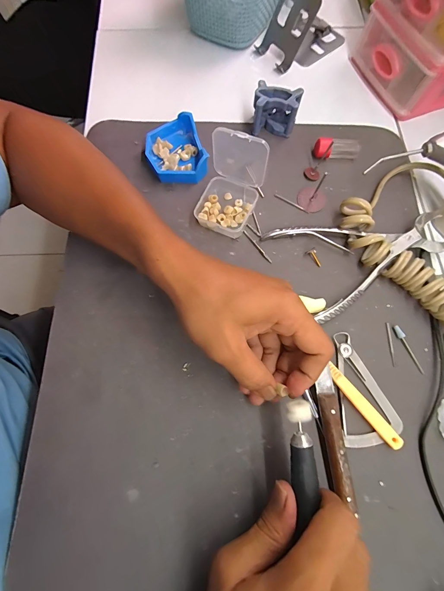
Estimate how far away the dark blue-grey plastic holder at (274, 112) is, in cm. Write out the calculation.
Opposite edges: (264, 81), (253, 135)
Real size: about 6.5 cm
Size in pixels = sqrt((264 - 253)^2 + (135 - 81)^2) = 55 px
Focal length: about 280 px
Distance from the camera = focal length * real size / size in pixels = 280 * 6.5 / 55 = 33.1 cm
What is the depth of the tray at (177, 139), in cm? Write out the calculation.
Opposite edges: (182, 111), (182, 183)
Real size: about 8.4 cm
Size in pixels = 183 - 111 = 72 px
Distance from the camera = focal length * real size / size in pixels = 280 * 8.4 / 72 = 32.7 cm
